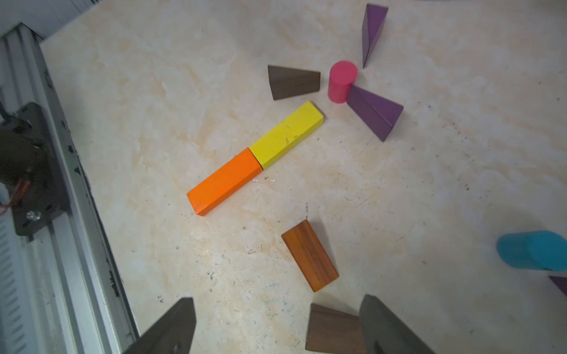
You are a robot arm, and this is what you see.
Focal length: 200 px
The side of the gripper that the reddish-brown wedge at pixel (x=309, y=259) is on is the right.
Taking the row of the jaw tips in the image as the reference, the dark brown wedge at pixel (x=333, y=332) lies below it.
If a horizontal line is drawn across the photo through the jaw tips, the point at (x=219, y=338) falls below it.
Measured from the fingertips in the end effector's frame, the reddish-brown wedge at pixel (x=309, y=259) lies 2.8 cm to the right, 5.4 cm down and 8.0 cm forward.
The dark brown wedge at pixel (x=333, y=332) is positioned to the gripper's right.
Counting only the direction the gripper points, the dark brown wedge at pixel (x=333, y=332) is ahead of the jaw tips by 4.0 cm.
